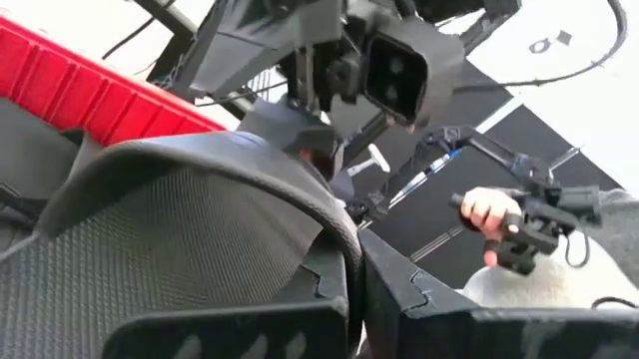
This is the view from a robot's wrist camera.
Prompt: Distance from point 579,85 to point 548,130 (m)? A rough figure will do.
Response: 0.40m.

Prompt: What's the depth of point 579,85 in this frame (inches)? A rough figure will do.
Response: 87in.

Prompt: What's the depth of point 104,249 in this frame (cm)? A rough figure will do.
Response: 13cm.

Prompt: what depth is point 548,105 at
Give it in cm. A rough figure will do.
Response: 228cm.

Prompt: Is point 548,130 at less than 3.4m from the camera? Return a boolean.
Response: True

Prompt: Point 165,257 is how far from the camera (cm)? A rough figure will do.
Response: 14cm.

